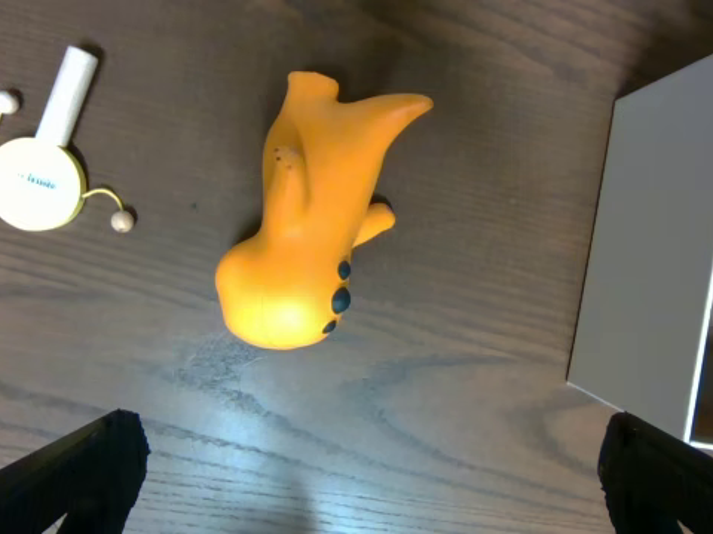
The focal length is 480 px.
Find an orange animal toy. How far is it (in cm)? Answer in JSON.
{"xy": [284, 269], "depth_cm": 22.6}
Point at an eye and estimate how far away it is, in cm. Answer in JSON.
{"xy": [340, 297], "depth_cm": 23.5}
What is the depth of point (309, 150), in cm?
22.2
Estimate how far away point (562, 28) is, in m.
0.303
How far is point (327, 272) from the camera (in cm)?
23.0
